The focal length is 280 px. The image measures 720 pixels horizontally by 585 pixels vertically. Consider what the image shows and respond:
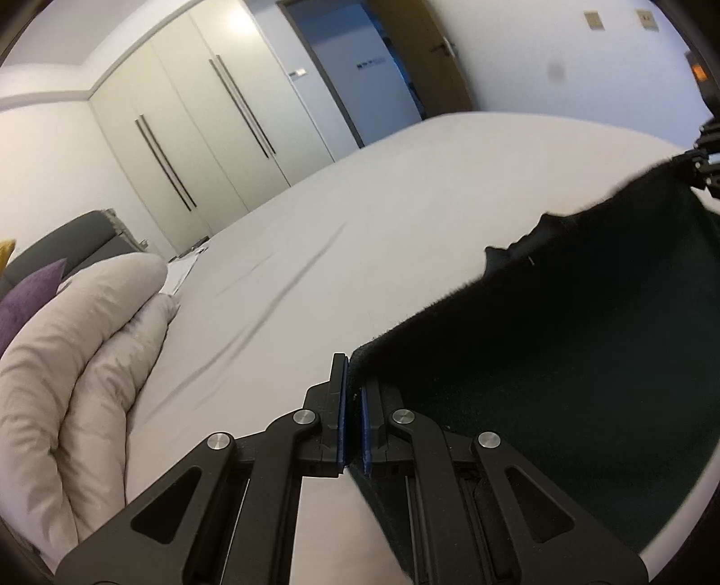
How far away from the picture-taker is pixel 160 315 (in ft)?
2.38

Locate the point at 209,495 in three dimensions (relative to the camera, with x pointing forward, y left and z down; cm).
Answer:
(4.6, 3.5, 4.6)

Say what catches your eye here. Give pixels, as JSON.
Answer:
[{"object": "purple pillow", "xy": [27, 292]}, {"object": "bed", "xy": [360, 202]}, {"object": "door", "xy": [360, 58]}, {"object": "cream wardrobe", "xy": [202, 126]}, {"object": "rolled pale duvet", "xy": [81, 360]}, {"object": "dark green garment", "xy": [562, 360]}]

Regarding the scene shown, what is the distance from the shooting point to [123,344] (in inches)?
20.95

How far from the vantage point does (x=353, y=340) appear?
347 millimetres

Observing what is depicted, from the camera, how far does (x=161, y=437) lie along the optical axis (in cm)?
36.1

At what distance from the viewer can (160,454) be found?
0.33m

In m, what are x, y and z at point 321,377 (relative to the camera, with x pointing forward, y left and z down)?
(0.322, 0.043, 0.095)

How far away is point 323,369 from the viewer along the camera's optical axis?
1.087ft

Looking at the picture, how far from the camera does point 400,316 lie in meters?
0.34

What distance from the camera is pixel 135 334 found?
0.59 meters
